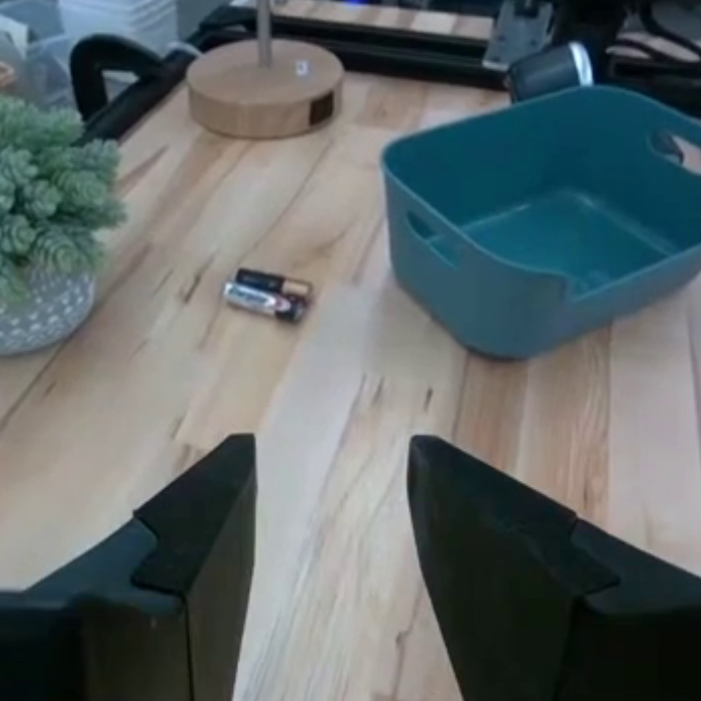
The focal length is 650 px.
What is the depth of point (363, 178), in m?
0.51
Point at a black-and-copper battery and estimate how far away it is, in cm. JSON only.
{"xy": [262, 301], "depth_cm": 39.6}
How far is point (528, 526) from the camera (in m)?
0.07
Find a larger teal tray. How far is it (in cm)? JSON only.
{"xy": [558, 224], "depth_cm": 45.4}
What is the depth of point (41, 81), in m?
2.39
